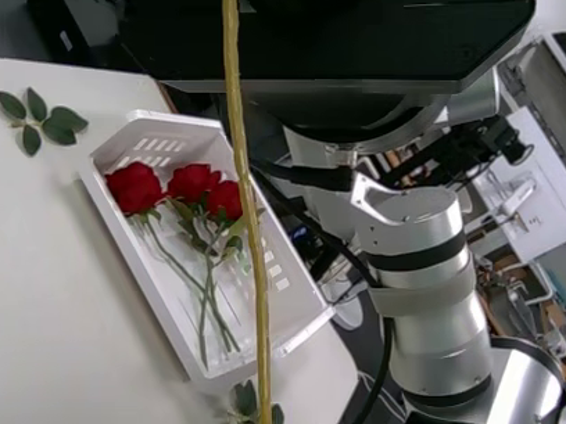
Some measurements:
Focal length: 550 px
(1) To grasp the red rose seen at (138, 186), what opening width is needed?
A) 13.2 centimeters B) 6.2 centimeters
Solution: B
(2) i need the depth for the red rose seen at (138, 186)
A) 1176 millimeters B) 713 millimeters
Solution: B
